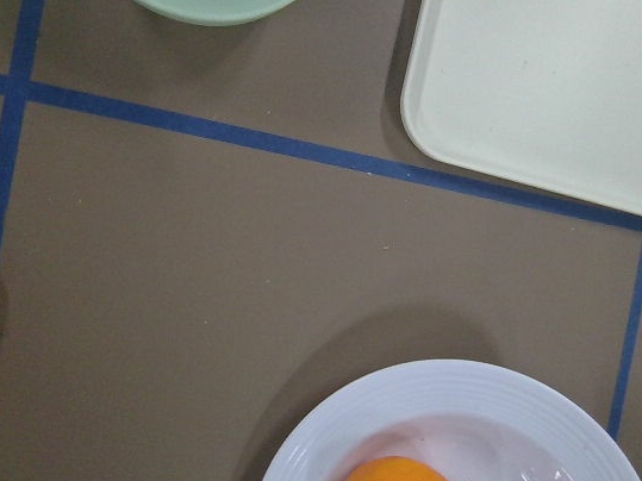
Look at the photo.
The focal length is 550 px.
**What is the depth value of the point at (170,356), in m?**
0.307 m

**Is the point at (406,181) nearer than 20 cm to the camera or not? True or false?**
false

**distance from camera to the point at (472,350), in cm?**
35.2 cm

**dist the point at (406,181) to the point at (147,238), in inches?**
6.0 in

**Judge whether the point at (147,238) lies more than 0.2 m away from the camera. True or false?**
true

